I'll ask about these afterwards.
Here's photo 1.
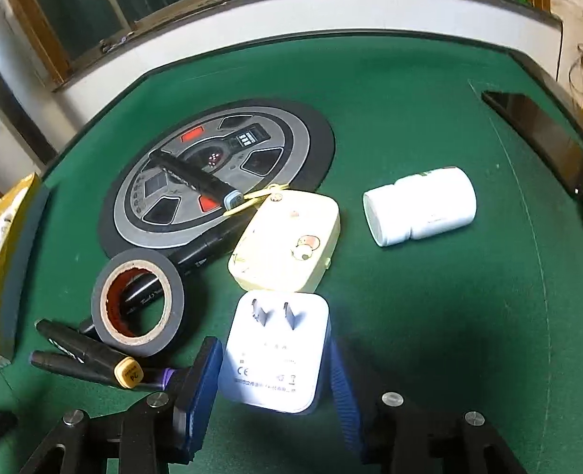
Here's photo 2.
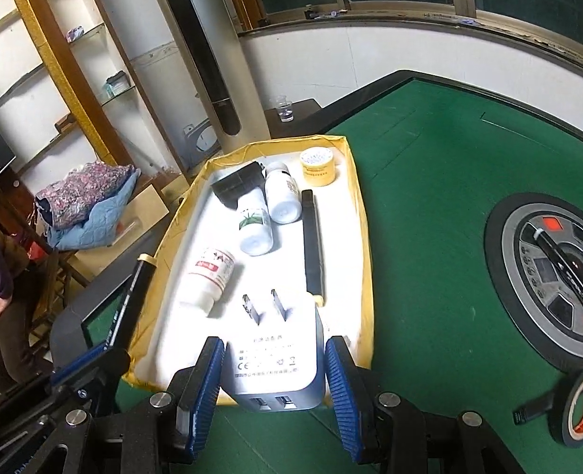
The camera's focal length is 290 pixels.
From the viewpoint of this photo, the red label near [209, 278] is 23 cm away.
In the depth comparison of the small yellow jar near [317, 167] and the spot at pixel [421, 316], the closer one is the spot at pixel [421, 316].
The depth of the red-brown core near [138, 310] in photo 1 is 16 cm.
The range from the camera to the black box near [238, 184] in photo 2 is 29 cm.
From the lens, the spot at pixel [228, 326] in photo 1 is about 14 cm away.
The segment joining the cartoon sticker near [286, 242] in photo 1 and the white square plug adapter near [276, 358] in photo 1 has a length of 6 cm.
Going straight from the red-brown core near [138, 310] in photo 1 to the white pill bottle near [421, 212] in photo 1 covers 17 cm.
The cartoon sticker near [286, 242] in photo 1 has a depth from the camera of 14 cm.
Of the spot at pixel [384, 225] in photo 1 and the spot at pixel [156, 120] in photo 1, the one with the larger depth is the spot at pixel [156, 120] in photo 1.
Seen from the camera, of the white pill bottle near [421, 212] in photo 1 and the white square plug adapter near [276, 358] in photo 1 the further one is the white pill bottle.
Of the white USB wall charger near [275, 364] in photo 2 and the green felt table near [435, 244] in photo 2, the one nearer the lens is the white USB wall charger.
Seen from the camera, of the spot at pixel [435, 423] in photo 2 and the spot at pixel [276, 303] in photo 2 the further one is the spot at pixel [276, 303] in photo 2.
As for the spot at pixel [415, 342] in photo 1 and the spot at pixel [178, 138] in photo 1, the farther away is the spot at pixel [178, 138] in photo 1.
